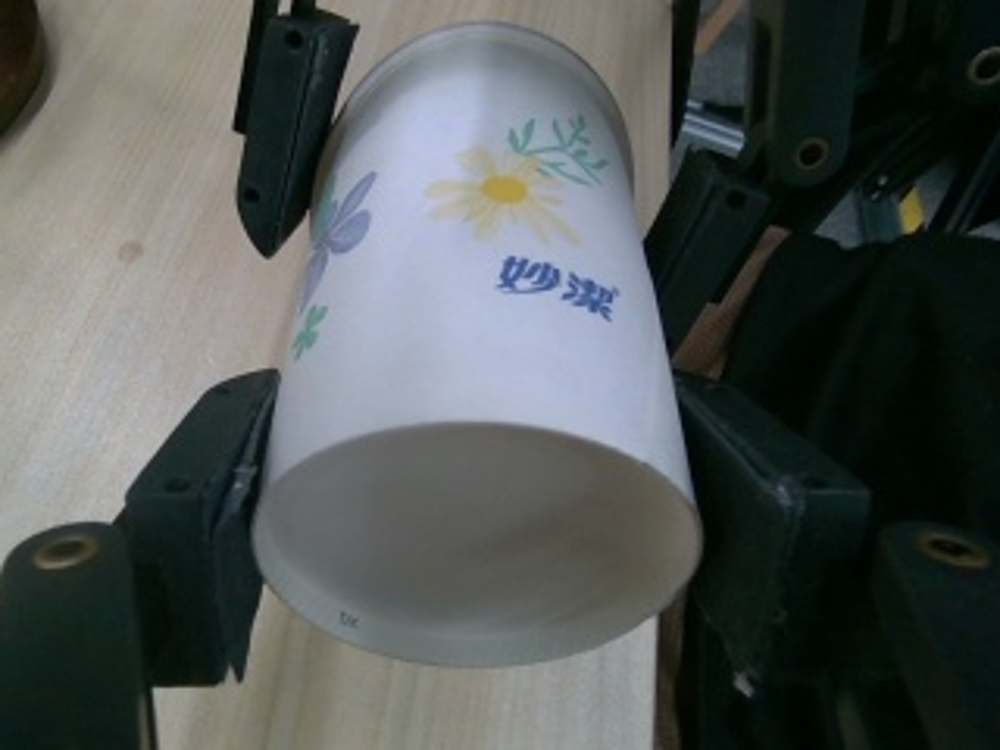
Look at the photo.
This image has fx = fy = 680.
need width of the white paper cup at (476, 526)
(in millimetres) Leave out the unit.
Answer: 43
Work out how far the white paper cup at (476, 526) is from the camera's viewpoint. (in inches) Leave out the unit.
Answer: 2.8
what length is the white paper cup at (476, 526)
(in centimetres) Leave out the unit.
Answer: 8.9
